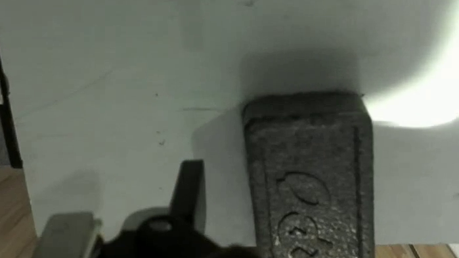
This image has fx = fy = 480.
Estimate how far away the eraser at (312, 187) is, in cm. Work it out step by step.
Real size ≈ 4.5 cm
Edges: (251, 193), (373, 182)
Size in pixels = √((373 − 251)² + (193 − 182)²) = 122 px
Distance from the camera = focal length × real size ÷ size in pixels = 480 × 4.5 ÷ 122 = 17.7 cm
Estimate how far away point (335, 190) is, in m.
0.179
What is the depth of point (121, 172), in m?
0.227
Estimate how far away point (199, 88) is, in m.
0.212
